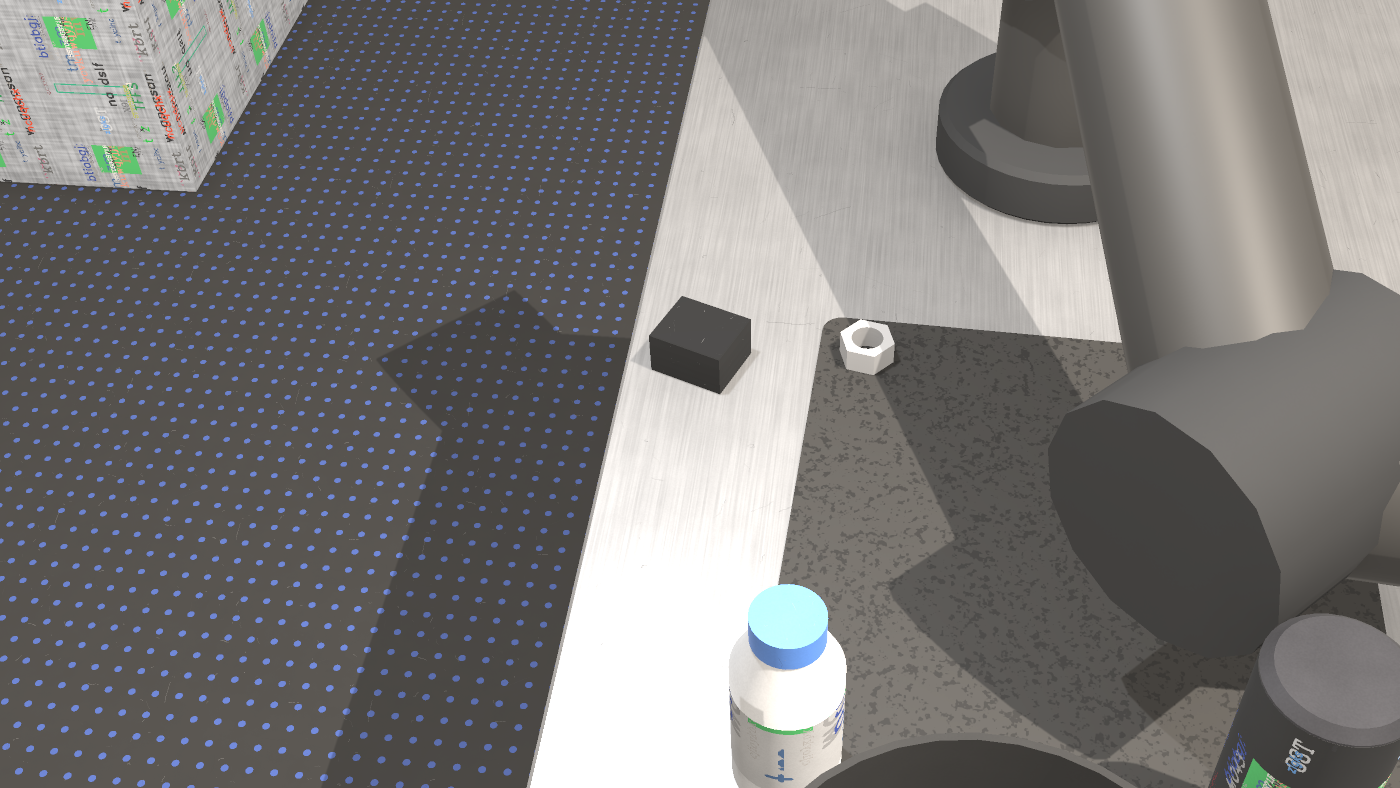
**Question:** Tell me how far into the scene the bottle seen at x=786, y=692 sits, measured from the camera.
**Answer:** Roughly 57.6 centimeters.

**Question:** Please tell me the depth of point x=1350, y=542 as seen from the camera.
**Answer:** It's roughly 55.1 centimeters from the lens.

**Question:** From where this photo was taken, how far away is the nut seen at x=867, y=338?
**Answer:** Depth: 82.1 centimeters.

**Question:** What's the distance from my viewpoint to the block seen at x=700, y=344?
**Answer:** Depth: 79.4 centimeters.

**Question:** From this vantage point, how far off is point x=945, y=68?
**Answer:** Approximately 101.2 centimeters.

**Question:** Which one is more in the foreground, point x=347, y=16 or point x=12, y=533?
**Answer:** Point x=12, y=533 is the nearer one.

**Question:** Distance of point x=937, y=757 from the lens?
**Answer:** Roughly 54.9 centimeters from the viewpoint.

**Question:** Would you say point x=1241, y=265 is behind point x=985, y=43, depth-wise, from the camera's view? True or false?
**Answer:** false

